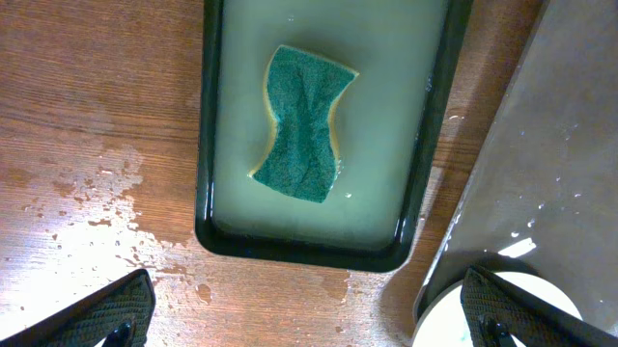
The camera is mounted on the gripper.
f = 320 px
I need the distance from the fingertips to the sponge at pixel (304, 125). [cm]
18.3
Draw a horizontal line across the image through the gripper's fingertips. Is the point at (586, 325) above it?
no
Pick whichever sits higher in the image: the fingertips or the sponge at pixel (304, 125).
the sponge at pixel (304, 125)
